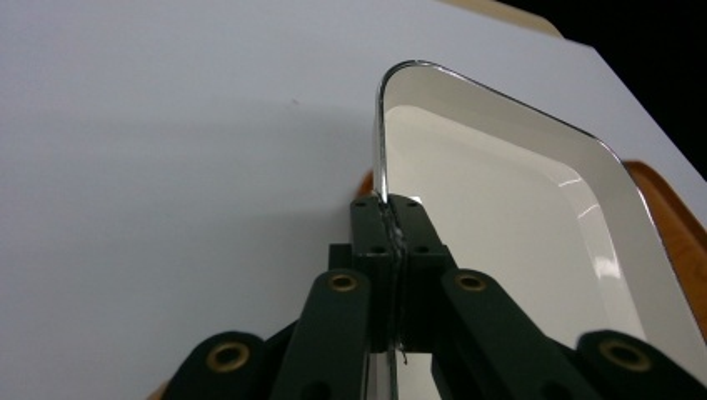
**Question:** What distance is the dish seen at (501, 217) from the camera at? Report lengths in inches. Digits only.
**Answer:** 6.7

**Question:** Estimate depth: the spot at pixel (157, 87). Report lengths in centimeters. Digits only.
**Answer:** 18.0

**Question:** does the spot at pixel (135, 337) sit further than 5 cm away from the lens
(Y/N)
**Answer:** Y

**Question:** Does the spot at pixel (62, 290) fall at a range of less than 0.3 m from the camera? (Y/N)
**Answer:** Y

